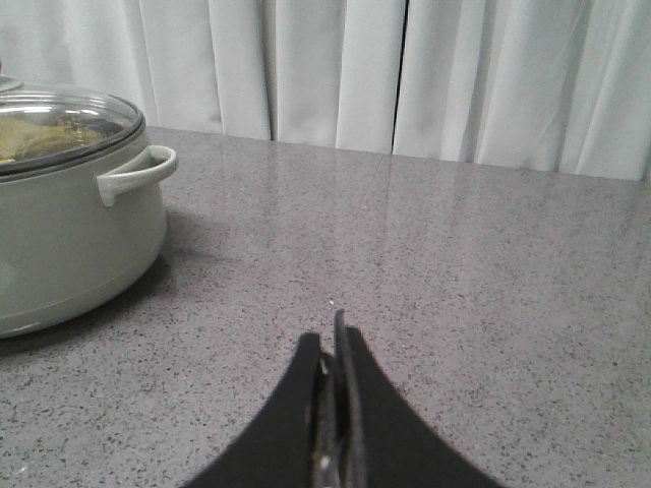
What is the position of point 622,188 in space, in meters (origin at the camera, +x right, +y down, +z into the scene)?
(0.411, -0.060, 0.694)

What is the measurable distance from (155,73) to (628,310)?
74.1cm

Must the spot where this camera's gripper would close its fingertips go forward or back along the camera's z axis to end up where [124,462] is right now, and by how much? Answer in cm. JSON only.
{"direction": "forward", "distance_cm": 18.0}

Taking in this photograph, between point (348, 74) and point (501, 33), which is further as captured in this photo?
point (348, 74)

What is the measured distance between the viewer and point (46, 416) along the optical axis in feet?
1.062

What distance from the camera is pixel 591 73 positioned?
681mm

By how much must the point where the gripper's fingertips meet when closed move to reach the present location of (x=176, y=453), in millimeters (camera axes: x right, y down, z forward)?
(-90, 101, 186)

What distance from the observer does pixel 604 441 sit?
320mm

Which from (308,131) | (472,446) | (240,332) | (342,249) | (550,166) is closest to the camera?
(472,446)

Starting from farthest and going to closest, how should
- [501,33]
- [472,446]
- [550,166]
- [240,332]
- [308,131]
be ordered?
[308,131] → [550,166] → [501,33] → [240,332] → [472,446]

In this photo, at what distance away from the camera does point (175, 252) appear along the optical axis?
0.505 m

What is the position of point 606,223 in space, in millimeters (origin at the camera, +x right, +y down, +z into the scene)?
(335, -11, 596)

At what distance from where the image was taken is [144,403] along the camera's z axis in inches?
13.24

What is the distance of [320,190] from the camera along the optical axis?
65.4 centimetres

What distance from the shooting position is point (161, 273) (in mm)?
471

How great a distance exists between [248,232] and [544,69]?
46.2 cm

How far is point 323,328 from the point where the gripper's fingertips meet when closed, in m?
0.295

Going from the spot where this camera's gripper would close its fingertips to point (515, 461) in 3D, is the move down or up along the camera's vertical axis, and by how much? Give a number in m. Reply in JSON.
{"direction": "down", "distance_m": 0.106}

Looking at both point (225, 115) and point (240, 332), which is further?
point (225, 115)

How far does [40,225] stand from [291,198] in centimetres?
32.8

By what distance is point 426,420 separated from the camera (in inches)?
13.01

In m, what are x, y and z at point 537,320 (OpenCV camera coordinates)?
(0.182, 0.075, 0.427)

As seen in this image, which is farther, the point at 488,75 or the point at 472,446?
the point at 488,75

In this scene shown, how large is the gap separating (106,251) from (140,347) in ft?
0.255

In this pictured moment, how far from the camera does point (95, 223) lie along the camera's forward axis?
37.0cm

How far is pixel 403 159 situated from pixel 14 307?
561 mm

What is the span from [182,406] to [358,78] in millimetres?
561
